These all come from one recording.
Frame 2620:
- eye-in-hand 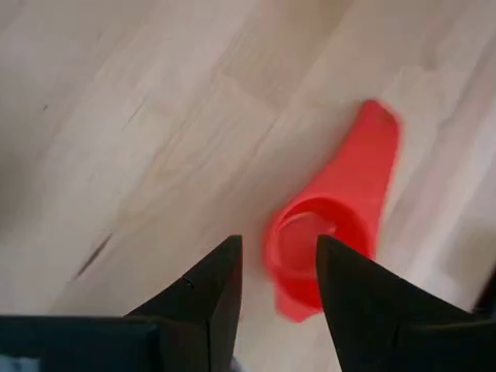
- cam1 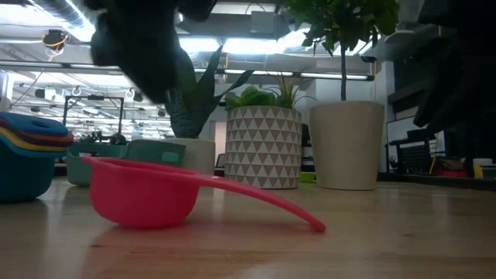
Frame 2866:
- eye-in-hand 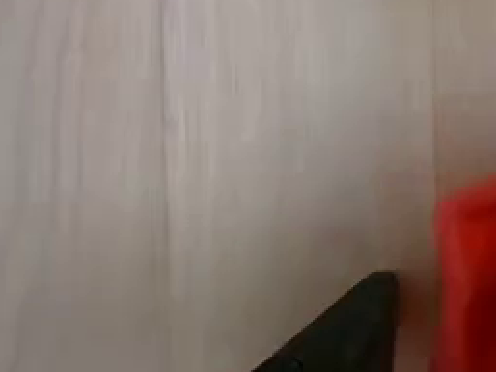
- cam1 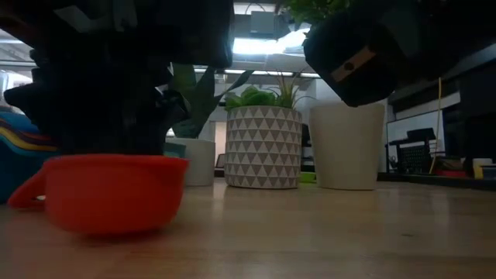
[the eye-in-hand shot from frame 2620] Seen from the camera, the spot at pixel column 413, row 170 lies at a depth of 223 mm.
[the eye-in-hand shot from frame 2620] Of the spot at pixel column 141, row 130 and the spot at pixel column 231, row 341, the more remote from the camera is the spot at pixel column 141, row 130.
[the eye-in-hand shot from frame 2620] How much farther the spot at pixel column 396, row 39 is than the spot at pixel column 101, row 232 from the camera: 31 mm.
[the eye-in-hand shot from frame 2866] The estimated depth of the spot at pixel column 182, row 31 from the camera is 120 mm.
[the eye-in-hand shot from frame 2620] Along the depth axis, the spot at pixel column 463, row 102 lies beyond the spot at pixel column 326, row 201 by 38 mm.
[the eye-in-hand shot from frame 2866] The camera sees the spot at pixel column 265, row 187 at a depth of 119 mm.
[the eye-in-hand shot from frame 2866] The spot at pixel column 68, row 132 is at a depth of 125 mm.
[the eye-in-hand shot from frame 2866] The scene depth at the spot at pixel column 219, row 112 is 120 mm.
